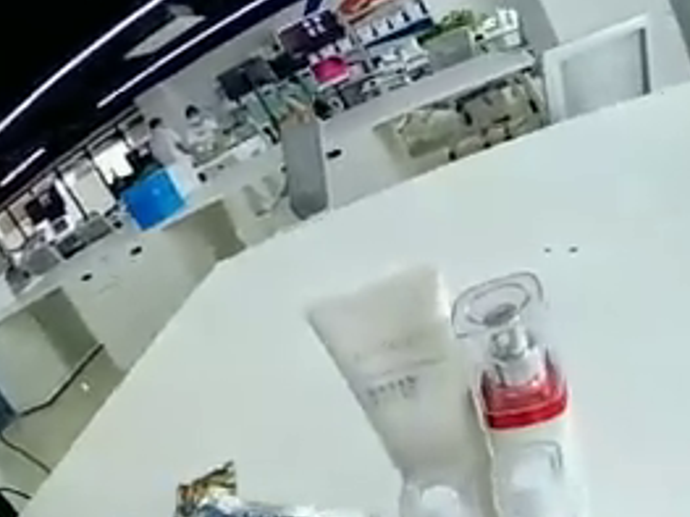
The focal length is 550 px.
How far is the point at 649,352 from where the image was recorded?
38.2 centimetres

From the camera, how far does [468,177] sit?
1007mm

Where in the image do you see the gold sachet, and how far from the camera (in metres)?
[203,484], 0.473 metres

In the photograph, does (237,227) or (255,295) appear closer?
(255,295)

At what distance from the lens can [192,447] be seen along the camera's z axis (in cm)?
54.6

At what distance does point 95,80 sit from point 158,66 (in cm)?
69.0

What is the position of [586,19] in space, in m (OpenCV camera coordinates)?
(1.202, -1.169, 2.286)

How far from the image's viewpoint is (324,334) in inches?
9.18

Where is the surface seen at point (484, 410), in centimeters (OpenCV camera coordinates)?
(6.0, 5.9, 21.9)

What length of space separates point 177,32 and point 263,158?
10.893 feet

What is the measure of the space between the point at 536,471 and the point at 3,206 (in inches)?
227.56

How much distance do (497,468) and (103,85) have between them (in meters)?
6.112

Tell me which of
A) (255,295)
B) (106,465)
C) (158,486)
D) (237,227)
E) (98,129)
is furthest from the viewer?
(98,129)

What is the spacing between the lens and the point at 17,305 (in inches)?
120.98

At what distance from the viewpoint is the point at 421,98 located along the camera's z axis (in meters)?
2.564

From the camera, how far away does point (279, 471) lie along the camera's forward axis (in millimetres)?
448

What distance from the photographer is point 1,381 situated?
3249 millimetres

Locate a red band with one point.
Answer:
(523, 397)

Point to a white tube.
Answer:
(400, 400)

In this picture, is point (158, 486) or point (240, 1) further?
point (240, 1)
